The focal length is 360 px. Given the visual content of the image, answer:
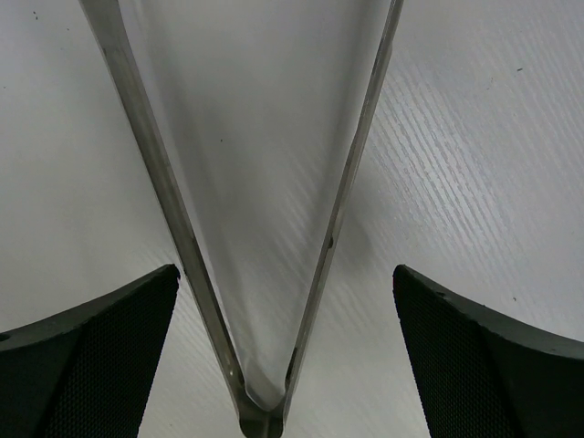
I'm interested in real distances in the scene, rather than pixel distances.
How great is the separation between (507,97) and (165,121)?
0.148 m

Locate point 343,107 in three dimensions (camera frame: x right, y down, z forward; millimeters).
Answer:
(22, -50, 154)

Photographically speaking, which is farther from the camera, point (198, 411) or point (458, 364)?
point (198, 411)

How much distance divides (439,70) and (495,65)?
0.023 metres

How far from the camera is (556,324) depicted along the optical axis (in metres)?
0.171

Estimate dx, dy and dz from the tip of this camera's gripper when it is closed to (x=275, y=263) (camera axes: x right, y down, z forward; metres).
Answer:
(-0.004, 0.000, 0.024)

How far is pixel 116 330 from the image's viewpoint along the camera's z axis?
9.8 cm

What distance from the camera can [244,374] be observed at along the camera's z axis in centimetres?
18.8

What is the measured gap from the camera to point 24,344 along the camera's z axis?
70 mm

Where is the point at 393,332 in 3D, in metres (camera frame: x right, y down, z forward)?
(0.051, 0.055, 0.177)

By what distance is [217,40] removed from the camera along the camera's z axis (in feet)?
0.495

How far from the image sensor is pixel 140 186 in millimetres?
168

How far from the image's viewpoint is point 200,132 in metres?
0.160

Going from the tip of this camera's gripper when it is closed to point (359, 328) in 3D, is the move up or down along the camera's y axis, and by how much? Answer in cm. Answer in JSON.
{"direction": "down", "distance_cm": 3.3}

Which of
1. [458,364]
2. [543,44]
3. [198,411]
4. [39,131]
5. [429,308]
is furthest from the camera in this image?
[198,411]

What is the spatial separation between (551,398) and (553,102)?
0.444 feet

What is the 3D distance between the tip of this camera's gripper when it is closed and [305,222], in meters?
0.029

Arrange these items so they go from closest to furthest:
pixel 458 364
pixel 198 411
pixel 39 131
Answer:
pixel 458 364, pixel 39 131, pixel 198 411

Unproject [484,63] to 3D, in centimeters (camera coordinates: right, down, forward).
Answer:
(8.0, -6.6, 14.6)

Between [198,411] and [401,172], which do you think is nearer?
[401,172]

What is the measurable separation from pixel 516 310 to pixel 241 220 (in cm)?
13.9

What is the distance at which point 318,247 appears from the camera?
0.169 meters

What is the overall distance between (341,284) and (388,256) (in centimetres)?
2.6

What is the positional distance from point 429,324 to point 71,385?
0.327 ft

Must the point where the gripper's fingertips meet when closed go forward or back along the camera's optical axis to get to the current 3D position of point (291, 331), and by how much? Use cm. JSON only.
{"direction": "forward", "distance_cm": 3.2}

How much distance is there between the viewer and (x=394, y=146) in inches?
6.16

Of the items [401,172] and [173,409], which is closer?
[401,172]
